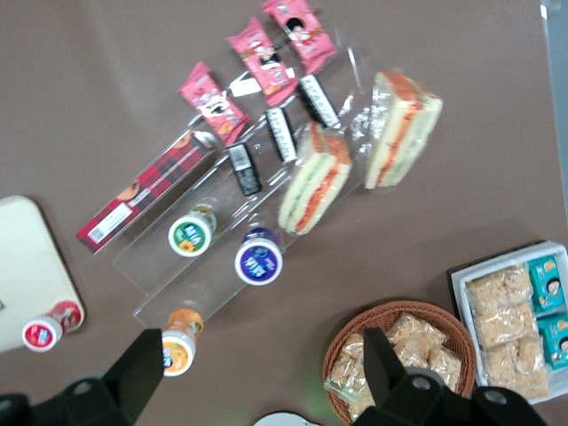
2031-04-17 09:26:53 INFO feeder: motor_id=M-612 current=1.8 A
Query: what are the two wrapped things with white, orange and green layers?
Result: packaged sandwiches
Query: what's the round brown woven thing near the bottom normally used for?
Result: It's a basket, normally used for holding or serving small items such as snacks.
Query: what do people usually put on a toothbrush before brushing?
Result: toothpaste
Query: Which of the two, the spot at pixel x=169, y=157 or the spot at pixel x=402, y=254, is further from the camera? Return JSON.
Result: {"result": "spot at pixel x=402, y=254"}
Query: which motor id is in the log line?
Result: M-612
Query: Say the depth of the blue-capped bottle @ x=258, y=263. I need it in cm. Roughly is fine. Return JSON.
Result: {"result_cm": 40}
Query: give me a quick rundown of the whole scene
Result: A brownish-grey tabletop is seen from above, with packaged snacks, sandwiches and small tubs on and around a clear plastic display. A woven basket and a white tray hold more wrapped food on the lower right. Black gripper parts show along the bottom edge.
